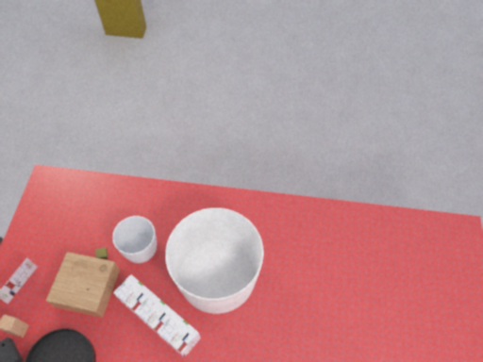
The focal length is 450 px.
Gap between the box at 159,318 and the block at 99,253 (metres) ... 0.073
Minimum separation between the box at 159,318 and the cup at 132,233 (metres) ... 0.032
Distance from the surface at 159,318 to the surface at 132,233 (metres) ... 0.189
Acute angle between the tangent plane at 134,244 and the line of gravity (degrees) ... 90
